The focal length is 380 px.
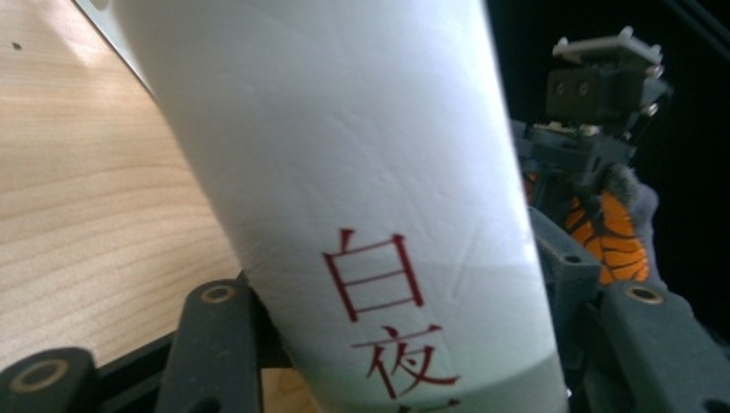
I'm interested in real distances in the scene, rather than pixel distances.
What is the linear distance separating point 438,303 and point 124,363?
0.175 feet

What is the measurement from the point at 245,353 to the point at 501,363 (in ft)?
0.141

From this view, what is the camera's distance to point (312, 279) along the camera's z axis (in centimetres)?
6.1

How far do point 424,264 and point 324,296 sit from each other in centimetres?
1.8

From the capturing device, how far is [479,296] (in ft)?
0.197

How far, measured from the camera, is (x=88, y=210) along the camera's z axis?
16.1cm

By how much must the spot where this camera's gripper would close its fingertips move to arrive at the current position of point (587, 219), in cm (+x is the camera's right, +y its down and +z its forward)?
(12.1, 0.0, 10.5)

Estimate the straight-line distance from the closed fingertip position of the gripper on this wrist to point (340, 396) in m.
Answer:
0.054

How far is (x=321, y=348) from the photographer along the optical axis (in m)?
0.068

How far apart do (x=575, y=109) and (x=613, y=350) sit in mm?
207

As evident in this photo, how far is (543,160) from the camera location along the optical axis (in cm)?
18.7

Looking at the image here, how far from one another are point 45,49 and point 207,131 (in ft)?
0.732

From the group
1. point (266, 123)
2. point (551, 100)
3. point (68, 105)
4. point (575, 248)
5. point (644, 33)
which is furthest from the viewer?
point (644, 33)

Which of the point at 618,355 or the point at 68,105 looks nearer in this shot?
the point at 618,355

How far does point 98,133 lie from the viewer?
18.9 centimetres

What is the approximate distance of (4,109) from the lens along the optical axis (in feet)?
0.543

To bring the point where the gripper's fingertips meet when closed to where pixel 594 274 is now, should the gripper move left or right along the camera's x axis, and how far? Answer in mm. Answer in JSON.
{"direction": "right", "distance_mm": 36}

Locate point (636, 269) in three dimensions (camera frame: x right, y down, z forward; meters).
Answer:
(0.157, 0.036, 0.215)

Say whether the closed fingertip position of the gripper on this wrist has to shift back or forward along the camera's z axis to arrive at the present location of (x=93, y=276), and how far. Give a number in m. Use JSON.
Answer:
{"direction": "forward", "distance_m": 0.033}

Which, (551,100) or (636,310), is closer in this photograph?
(636,310)

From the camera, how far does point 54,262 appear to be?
0.464 feet

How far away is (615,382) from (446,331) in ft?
0.101

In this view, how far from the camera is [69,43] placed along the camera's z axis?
0.700 feet

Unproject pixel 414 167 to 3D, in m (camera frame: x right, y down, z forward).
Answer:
(0.007, -0.006, 0.054)

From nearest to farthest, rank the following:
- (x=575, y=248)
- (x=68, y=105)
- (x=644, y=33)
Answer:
(x=575, y=248)
(x=68, y=105)
(x=644, y=33)

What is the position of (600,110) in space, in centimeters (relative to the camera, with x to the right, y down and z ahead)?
(13.6, -5.6, 21.5)
